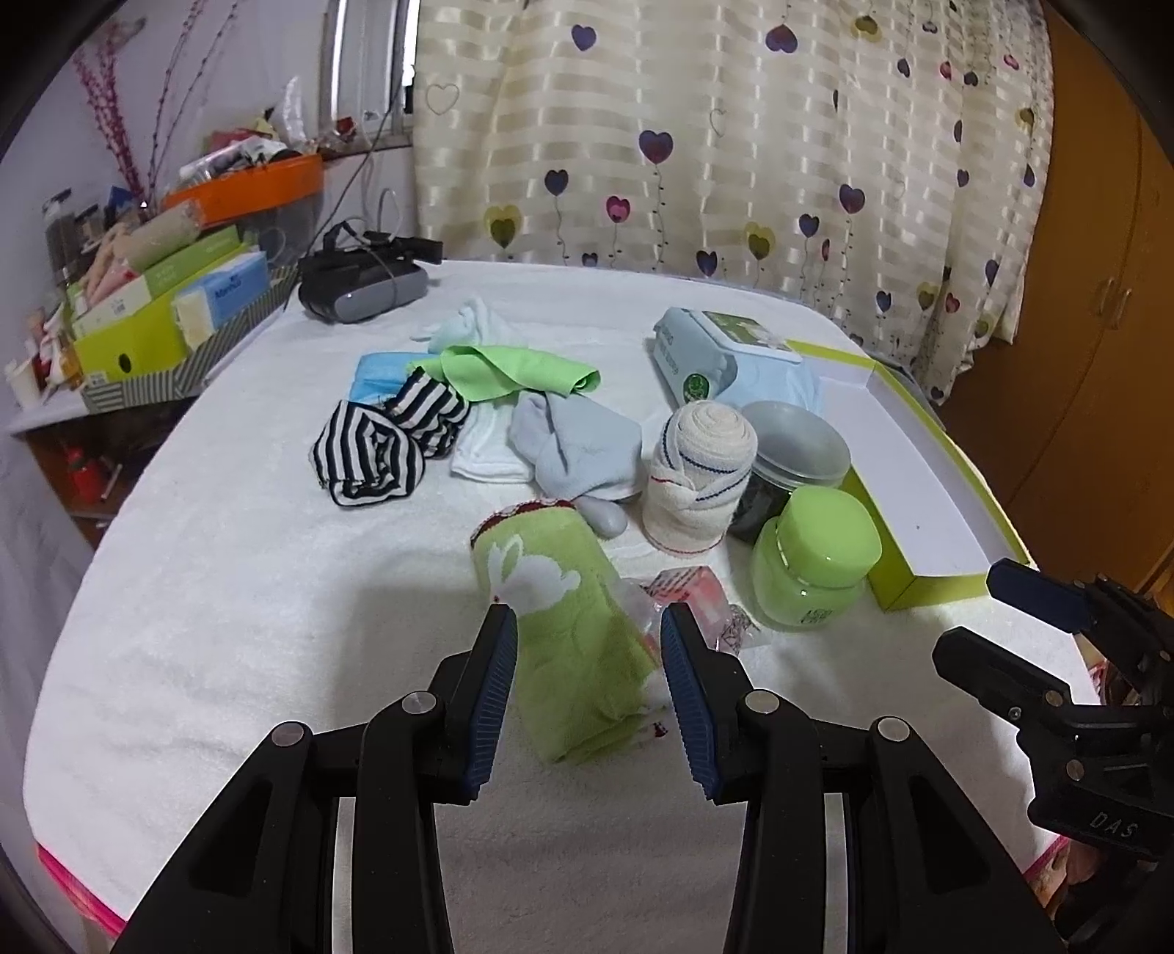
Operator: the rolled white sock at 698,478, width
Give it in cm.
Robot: 4.6 cm
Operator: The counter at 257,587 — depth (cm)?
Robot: 18.7 cm
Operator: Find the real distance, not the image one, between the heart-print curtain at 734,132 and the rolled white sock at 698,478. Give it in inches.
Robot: 28.3 in
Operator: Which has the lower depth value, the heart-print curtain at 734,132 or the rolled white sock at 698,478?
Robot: the rolled white sock
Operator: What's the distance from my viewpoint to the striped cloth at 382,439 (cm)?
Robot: 23.6 cm
